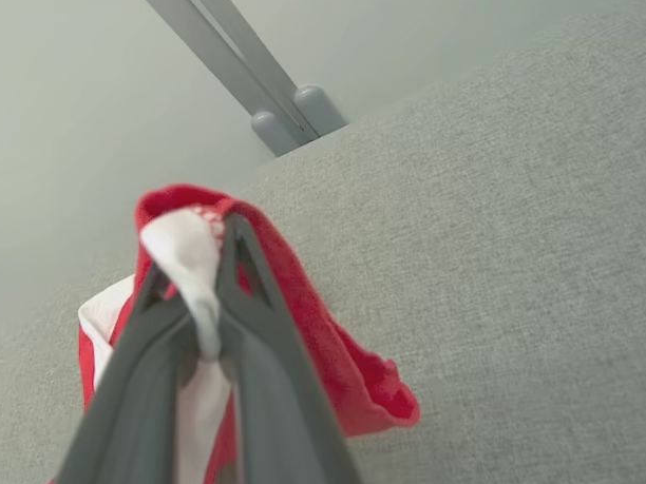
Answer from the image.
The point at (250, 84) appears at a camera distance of 680 millimetres.
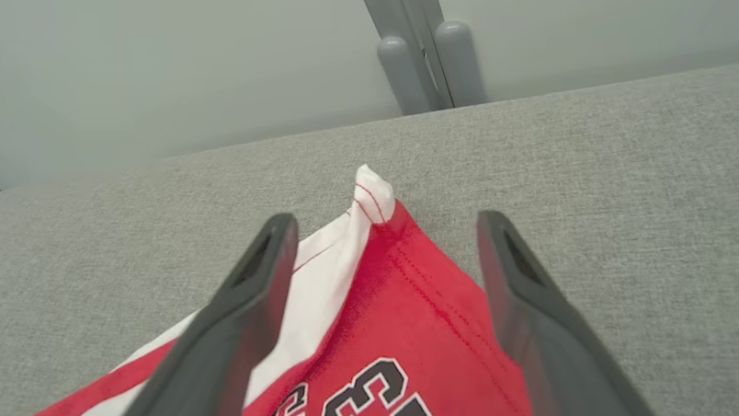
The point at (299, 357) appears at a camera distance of 186 millimetres.
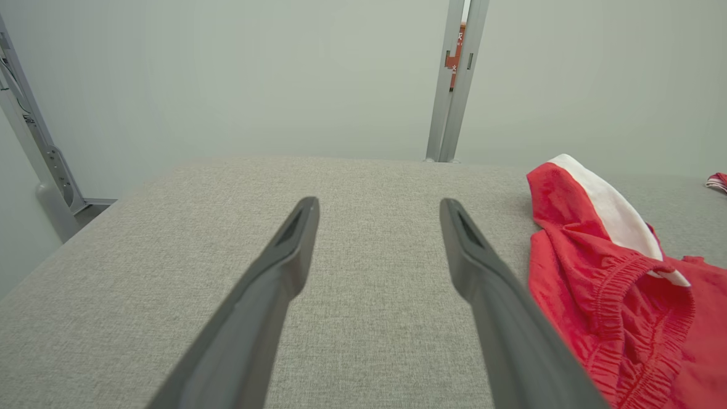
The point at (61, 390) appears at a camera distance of 182 millimetres.
